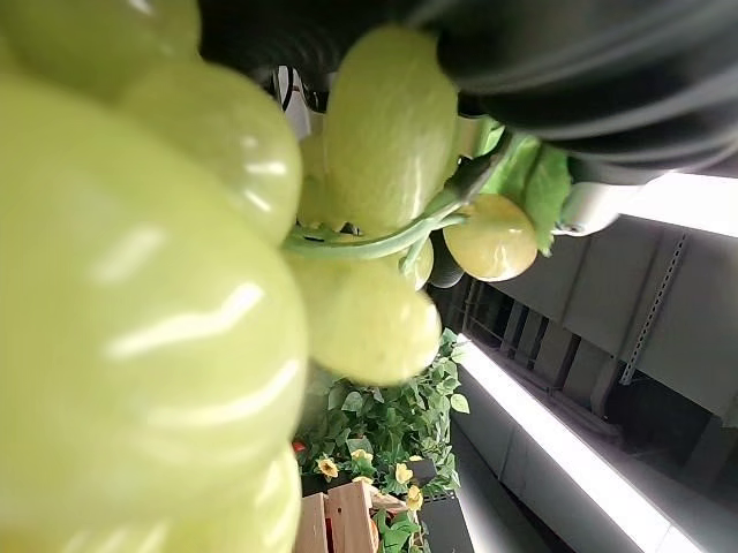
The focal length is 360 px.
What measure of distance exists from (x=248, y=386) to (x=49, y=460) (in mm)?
20

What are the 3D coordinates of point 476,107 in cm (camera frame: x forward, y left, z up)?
(7.0, -1.9, 3.7)

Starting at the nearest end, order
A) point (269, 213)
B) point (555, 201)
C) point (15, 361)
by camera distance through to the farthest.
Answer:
1. point (15, 361)
2. point (269, 213)
3. point (555, 201)

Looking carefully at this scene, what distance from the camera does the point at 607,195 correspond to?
3.41 inches

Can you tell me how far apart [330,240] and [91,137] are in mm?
37

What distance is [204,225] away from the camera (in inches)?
1.75

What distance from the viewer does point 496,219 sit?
11.2cm

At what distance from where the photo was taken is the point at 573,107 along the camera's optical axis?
0.054m

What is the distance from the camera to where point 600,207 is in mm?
89

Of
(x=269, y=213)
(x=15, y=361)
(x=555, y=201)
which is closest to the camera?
(x=15, y=361)

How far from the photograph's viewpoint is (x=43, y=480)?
36 mm

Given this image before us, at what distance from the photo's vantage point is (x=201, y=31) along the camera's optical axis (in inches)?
2.82

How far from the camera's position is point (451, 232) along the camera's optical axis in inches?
4.70

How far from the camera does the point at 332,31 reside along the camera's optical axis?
6.9cm

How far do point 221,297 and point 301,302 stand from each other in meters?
0.019

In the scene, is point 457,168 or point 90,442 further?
point 457,168

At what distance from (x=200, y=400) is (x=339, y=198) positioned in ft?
0.136

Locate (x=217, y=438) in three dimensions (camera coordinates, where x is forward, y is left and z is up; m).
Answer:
(0.045, 0.020, -0.018)

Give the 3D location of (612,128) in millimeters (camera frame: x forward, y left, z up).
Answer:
(55, -35, 25)

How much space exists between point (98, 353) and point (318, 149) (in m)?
0.060

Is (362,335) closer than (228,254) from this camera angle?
No
